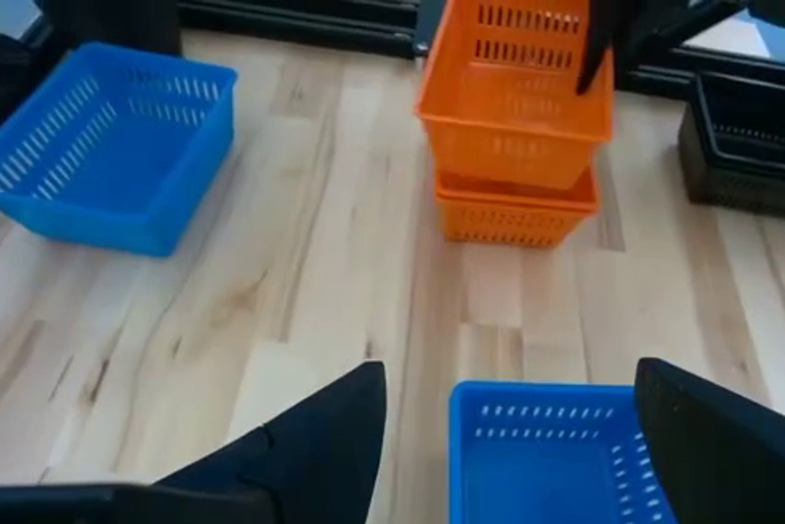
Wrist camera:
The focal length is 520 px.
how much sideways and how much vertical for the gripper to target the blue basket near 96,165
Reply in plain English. Needs 11.1 in left and 0.6 in up to point at the blue basket near 96,165.
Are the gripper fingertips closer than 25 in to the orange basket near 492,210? yep
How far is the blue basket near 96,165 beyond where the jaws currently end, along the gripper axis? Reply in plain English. Close to 11.5 in.
